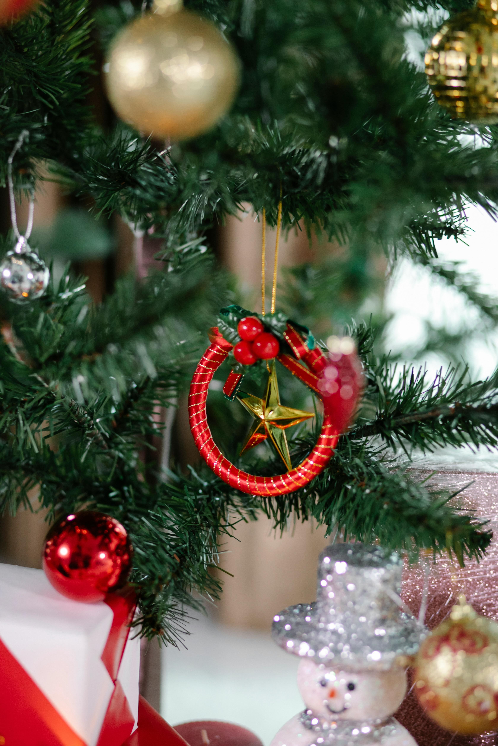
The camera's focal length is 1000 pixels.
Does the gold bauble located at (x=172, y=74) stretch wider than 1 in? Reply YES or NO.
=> YES.
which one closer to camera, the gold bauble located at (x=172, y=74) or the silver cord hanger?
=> gold bauble
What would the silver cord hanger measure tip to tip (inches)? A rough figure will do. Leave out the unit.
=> 2
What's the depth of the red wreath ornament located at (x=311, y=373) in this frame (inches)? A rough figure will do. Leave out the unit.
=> 18
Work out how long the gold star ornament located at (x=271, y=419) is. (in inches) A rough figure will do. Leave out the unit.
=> 2
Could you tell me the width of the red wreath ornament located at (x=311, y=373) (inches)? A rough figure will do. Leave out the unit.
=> 3
